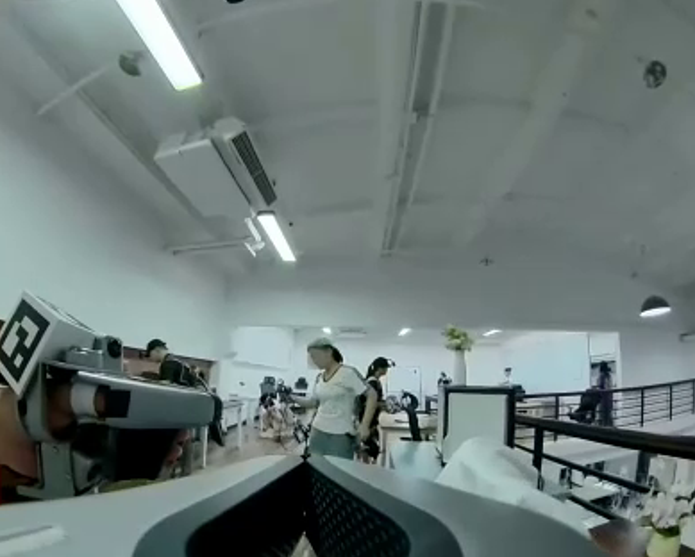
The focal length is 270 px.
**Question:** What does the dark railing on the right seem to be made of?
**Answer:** Probably painted metal.

**Question:** For the garment located at (497,465) and point (265,345), which is farther from the camera?
**Answer:** point (265,345)

**Question:** From point (265,345), how far is the garment located at (497,465)? [metres] No need to be exact.
**Answer:** 6.0 m

**Question:** Judge whether point (385,150) lies more than 1.3 m away from the camera. Write 1 for yes and 0 for no.
**Answer:** 1

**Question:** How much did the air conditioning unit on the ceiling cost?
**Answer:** The photo doesn't show what the air conditioning unit cost.

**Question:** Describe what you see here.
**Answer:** This is a large white indoor space with a high ceiling, long lights and an air conditioning unit. A few people wearing caps are standing among tables and equipment. A dark railing runs along the right, and a device with a black and white square marker is at the left.

